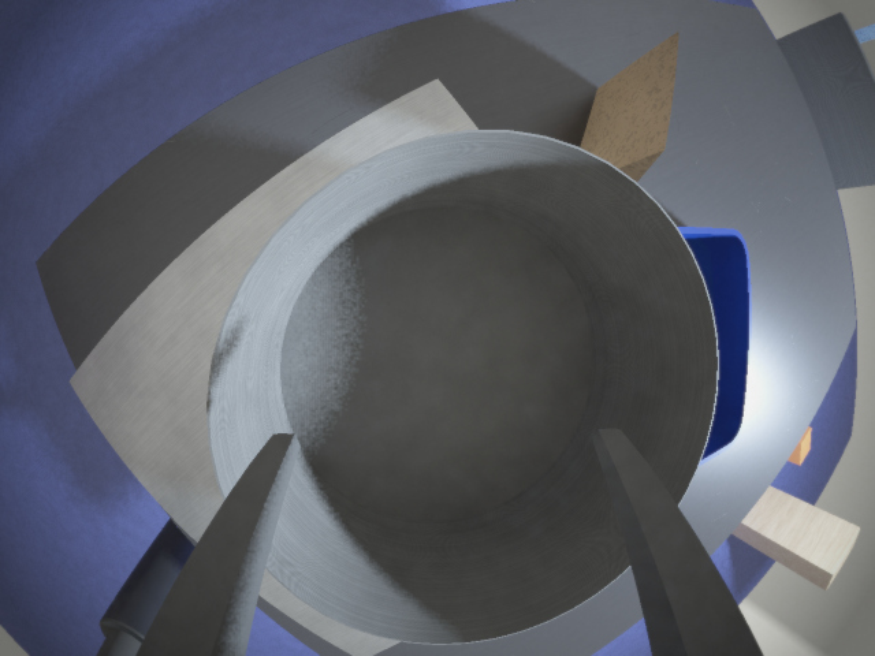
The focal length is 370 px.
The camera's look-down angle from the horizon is 77°.
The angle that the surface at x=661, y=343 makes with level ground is 90°.
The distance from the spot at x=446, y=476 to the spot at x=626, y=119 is 31.1cm.
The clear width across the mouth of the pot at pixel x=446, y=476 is 25.4cm.
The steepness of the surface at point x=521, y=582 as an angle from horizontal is 90°.
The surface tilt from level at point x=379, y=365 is 0°.
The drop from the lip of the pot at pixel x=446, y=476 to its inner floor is 13.0cm.
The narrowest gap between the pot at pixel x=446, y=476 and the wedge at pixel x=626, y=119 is 5.4cm.
